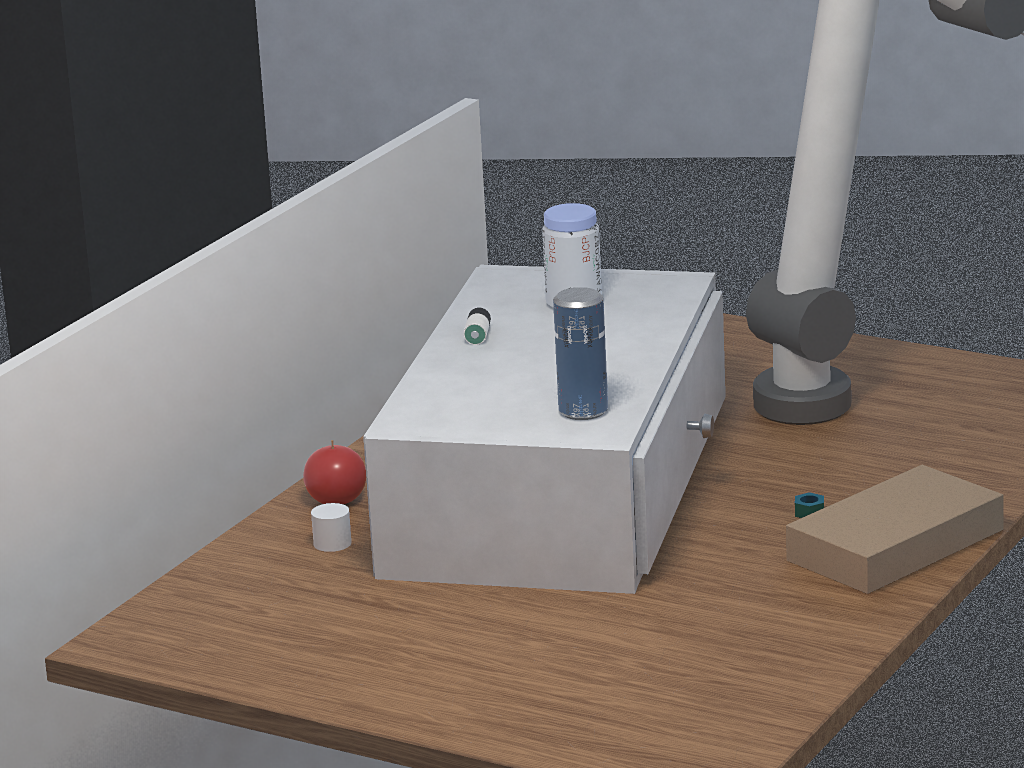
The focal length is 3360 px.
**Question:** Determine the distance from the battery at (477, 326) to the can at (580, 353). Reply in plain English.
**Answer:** distance from the battery at (477, 326) to the can at (580, 353) is roughly 0.26 m

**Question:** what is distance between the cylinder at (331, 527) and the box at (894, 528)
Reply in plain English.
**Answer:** The distance of the cylinder at (331, 527) from the box at (894, 528) is about 0.61 m.

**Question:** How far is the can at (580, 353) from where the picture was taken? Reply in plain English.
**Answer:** Looking through the camera, the can at (580, 353) is about 3.54 m away.

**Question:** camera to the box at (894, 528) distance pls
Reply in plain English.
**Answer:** The distance from the camera to the box at (894, 528) is 3.57 m.

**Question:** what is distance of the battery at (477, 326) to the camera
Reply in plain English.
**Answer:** Along the camera's viewing axis, the battery at (477, 326) is 3.77 m out.

